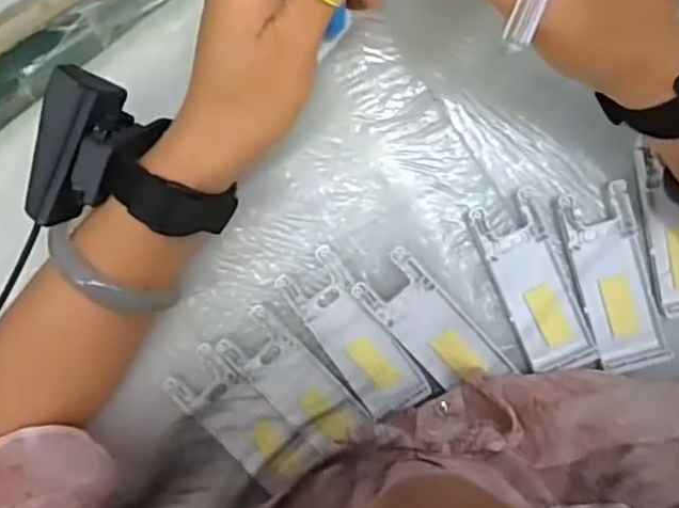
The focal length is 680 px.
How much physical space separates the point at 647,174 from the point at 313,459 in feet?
0.827

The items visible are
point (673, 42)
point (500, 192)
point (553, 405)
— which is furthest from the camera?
point (500, 192)

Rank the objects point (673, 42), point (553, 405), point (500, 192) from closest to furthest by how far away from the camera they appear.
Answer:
1. point (673, 42)
2. point (553, 405)
3. point (500, 192)

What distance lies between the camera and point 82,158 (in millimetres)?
307

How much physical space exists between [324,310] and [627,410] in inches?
6.76

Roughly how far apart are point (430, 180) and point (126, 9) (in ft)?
0.667

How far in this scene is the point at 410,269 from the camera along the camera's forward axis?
0.388m

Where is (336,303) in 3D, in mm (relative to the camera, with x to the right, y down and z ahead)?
(-2, 29, 404)

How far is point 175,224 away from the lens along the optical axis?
0.314 m

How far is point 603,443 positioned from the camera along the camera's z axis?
0.315 m

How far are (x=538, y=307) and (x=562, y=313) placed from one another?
0.55 inches

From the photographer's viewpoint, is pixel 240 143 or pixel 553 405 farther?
pixel 553 405

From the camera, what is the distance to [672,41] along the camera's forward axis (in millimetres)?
289

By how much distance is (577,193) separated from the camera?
0.392m

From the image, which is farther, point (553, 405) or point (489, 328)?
point (489, 328)

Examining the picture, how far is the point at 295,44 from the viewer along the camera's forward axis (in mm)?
283

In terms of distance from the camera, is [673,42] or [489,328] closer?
[673,42]

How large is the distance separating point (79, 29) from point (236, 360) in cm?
21.5

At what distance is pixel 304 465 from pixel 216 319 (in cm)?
10.2

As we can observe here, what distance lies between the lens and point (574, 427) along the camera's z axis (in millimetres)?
326

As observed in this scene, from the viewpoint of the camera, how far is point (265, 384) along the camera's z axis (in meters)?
0.408

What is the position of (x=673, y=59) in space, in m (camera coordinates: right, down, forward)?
(0.141, -0.083, 0.294)

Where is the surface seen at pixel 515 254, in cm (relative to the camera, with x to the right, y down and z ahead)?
(10.2, 0.0, 39.7)
